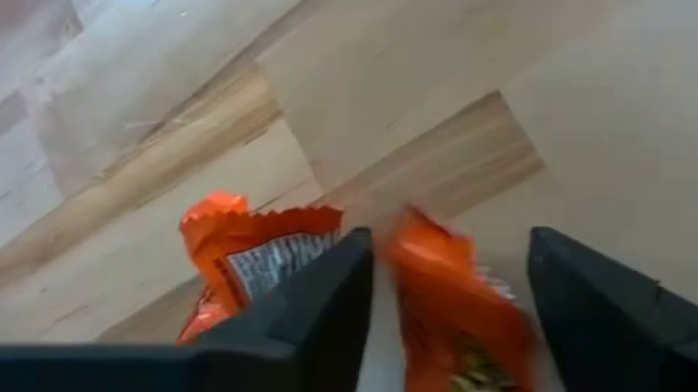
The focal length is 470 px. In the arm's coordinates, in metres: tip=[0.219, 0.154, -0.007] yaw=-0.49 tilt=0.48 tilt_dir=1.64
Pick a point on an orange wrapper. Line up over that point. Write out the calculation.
Orange wrapper: pixel (466, 329)
Going straight down, the gripper lands at: (453, 247)
Offset right in the image ≈ 0.005 m
Offset up in the image ≈ -0.014 m
Image right, in the arm's axes = (cos(yaw), sin(yaw)) = (cos(-0.49), sin(-0.49)) = (0.882, -0.471)
Image up, in the arm's axes = (-sin(yaw), cos(yaw)) = (0.471, 0.882)
Move = offset right × image right + offset up × image up = 0.005 × (0.882, -0.471) + (-0.014) × (0.471, 0.882) = (-0.002, -0.015) m
Target = tip + move = (0.219, 0.154) + (-0.002, -0.015) = (0.217, 0.139) m
Distance to move = √((-0.002)² + (-0.015)²) = 0.015 m
Lined up to begin with (within 0.02 m)? 0.015 < 0.02, so yes
